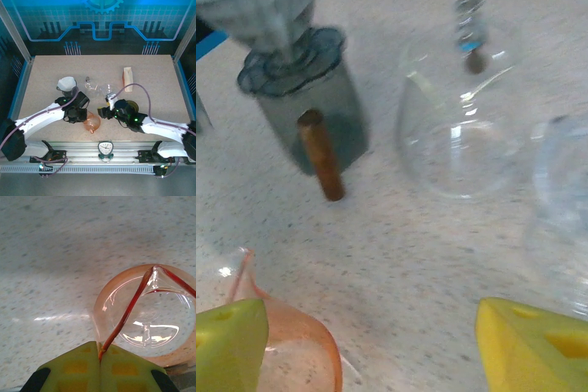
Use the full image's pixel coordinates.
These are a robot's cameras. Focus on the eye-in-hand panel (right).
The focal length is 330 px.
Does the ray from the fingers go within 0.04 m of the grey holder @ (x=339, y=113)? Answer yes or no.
yes
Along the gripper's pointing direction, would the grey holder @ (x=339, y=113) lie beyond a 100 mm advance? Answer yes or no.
yes
